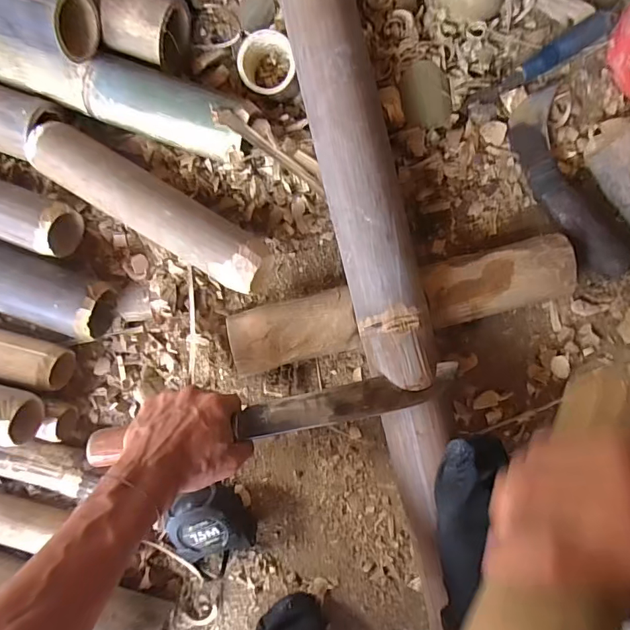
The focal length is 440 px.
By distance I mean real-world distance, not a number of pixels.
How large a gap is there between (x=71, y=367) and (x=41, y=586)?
0.953ft

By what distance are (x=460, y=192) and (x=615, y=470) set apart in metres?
0.344

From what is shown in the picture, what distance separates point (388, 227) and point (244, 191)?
0.575 feet

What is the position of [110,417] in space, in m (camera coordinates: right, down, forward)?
(-0.242, 0.122, 0.519)

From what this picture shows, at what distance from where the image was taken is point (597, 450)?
26.0cm

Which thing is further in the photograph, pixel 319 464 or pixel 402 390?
pixel 319 464

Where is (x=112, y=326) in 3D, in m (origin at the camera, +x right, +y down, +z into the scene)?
(-0.238, 0.014, 0.516)

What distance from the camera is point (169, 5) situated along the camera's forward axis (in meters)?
0.451

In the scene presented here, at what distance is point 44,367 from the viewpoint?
47.0 centimetres

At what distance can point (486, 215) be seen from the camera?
1.653 ft

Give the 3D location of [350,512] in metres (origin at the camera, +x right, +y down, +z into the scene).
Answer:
(0.042, 0.232, 0.515)

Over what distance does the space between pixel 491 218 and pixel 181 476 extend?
0.420 meters

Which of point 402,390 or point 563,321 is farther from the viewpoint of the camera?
point 563,321

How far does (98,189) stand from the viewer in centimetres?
45.2

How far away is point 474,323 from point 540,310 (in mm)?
75

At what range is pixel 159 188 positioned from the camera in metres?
0.451

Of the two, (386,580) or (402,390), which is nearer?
(402,390)

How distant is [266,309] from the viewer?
47.6 centimetres

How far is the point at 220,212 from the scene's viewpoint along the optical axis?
500mm

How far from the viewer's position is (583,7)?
1.565 ft

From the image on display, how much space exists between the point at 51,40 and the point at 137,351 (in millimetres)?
318
